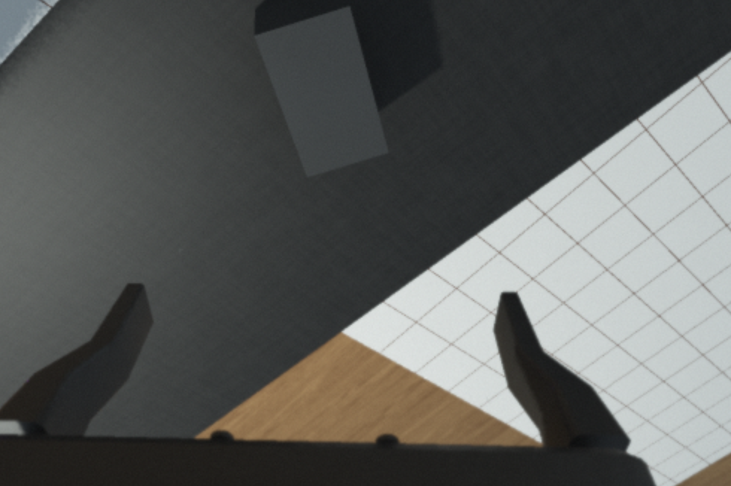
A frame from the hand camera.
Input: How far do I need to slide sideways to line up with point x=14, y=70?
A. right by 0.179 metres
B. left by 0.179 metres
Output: B.
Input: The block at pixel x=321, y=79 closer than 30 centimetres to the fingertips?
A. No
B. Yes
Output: B.
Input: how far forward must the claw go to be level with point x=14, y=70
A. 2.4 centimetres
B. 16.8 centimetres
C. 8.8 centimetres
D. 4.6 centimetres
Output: B.
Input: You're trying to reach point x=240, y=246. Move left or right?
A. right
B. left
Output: B.
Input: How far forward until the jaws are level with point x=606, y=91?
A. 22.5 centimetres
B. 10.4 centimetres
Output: A.
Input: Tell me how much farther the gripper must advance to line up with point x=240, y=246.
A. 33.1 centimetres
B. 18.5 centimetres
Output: B.
